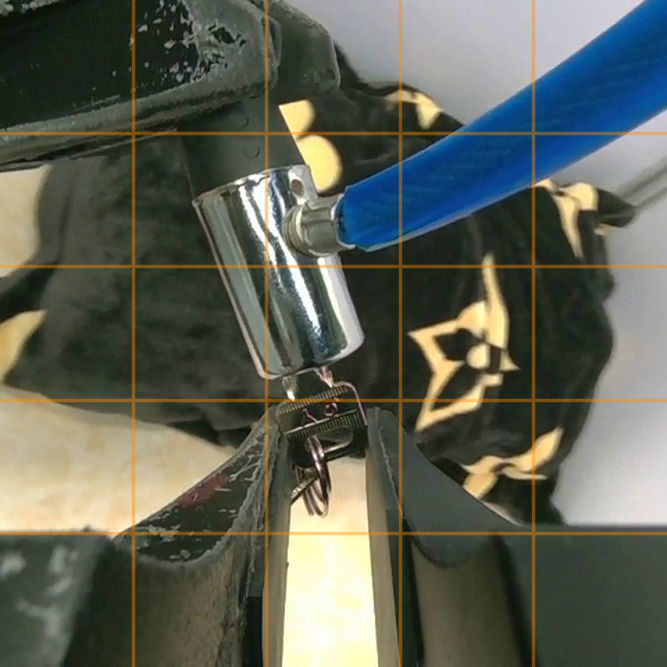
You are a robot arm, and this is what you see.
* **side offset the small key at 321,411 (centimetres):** left 0.3
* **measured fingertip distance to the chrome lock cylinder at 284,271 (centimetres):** 4.6
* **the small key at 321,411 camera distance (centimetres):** 13.4
